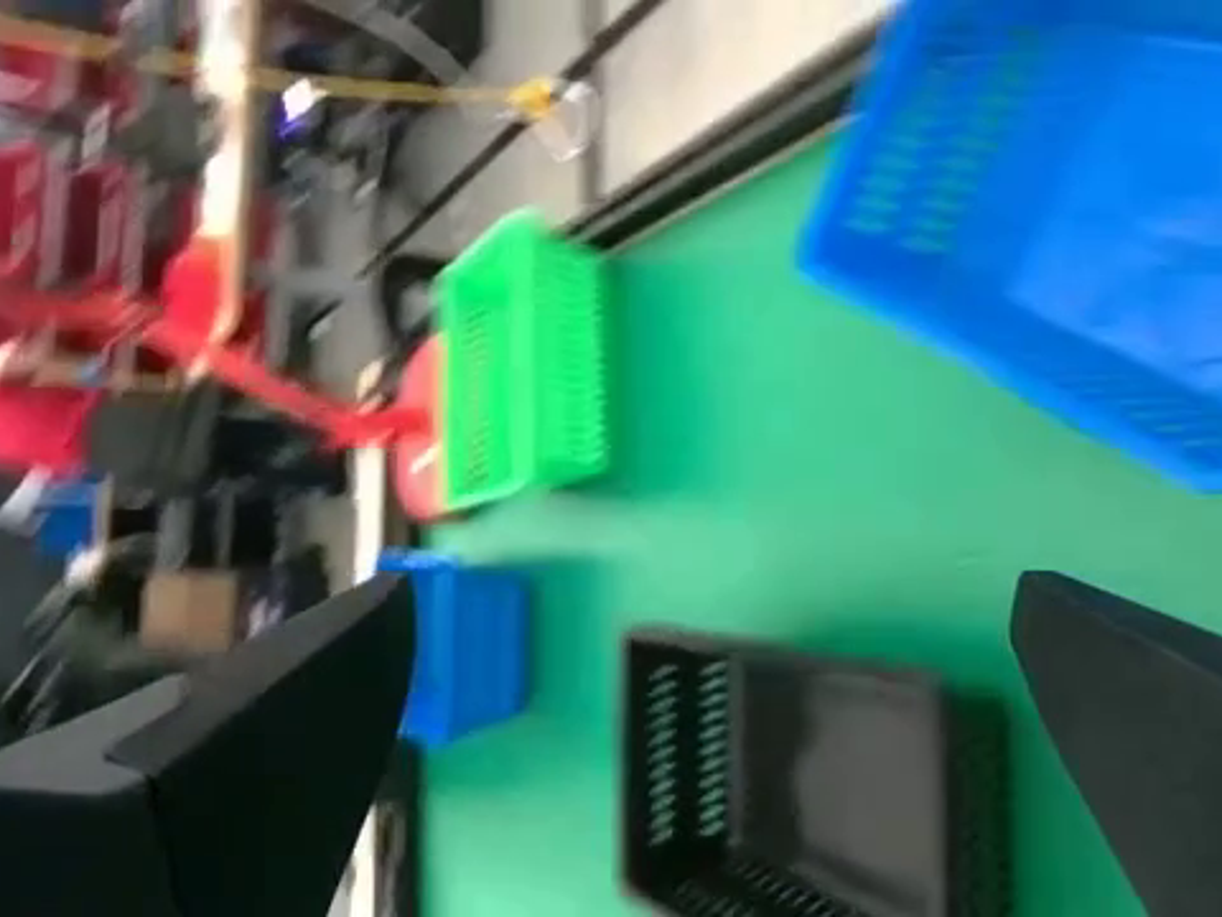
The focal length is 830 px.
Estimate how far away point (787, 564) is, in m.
0.353
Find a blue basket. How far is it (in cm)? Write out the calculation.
Position in the image: (469, 676)
Edges: (450, 558), (474, 729)
Size in pixels = √((474 − 450)² + (729 − 558)²) = 173 px
Real size ≈ 10.6 cm
Distance from the camera = focal length × real size / size in pixels = 830 × 10.6 / 173 = 50.9 cm
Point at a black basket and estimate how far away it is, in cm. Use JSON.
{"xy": [810, 773], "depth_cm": 32.8}
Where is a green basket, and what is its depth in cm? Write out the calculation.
Position in the image: (520, 289)
Edges: (517, 212), (526, 487)
Size in pixels = √((526 − 517)² + (487 − 212)²) = 275 px
Real size ≈ 15.3 cm
Distance from the camera = focal length × real size / size in pixels = 830 × 15.3 / 275 = 46.2 cm
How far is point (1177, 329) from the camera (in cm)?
23.3
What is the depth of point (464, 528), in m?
0.634
